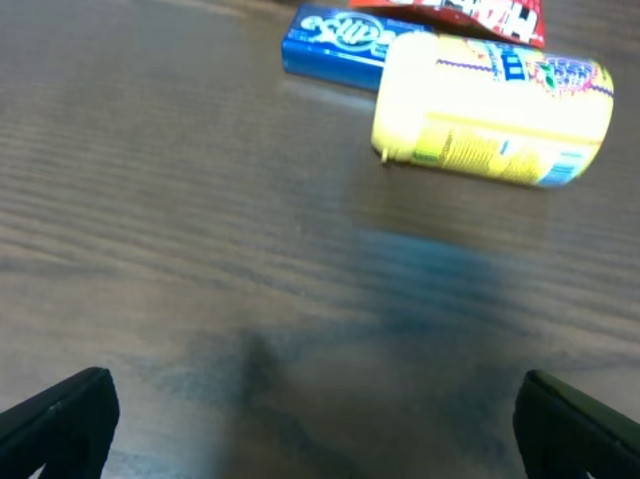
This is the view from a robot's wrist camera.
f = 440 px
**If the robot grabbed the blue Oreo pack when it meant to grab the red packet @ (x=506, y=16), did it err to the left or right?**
left

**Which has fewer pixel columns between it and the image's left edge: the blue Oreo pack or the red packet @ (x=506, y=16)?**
the blue Oreo pack

